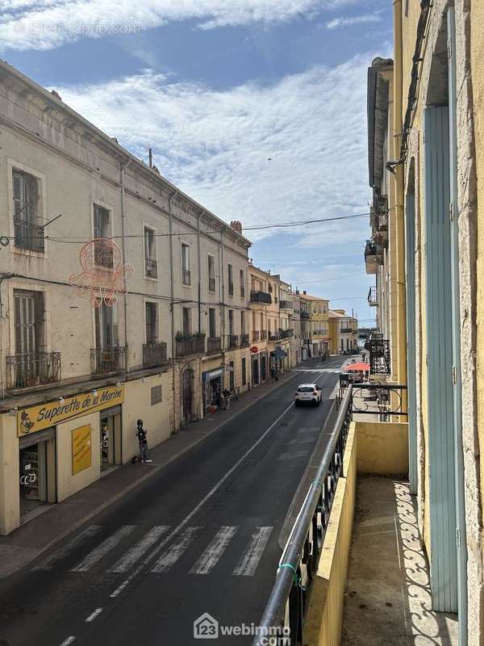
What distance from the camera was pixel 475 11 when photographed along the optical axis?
6.93 feet

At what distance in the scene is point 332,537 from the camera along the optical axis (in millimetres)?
3709

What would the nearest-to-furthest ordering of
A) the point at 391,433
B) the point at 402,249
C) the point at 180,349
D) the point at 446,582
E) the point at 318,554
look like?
the point at 318,554 → the point at 446,582 → the point at 391,433 → the point at 402,249 → the point at 180,349

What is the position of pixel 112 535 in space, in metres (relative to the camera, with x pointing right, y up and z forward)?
(-3.08, -5.05, 11.79)

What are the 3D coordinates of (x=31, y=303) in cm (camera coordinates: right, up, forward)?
(-592, 55, 1392)

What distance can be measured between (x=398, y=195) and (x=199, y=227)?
59.8 feet

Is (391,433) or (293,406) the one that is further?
(293,406)

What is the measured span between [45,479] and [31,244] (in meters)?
6.63

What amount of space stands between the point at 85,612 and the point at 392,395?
8.92m

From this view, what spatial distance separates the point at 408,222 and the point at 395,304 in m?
7.92

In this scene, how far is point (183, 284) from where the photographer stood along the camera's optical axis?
995 inches

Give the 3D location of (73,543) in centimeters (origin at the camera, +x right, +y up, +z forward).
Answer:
(-393, -512, 1155)

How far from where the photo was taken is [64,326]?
594 inches

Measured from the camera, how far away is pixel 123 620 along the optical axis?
8.07 m

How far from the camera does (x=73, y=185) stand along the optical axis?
15742mm

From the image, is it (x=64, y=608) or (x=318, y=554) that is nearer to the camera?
(x=318, y=554)

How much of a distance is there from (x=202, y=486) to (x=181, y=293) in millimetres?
11731

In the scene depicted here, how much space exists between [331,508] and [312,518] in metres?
1.36

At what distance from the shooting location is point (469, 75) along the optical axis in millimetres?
2178

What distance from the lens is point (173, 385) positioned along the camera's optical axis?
76.0ft

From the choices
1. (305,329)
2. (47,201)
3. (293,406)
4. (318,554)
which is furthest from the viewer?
(305,329)

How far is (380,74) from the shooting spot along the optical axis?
46.4ft

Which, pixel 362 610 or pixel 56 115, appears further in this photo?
pixel 56 115
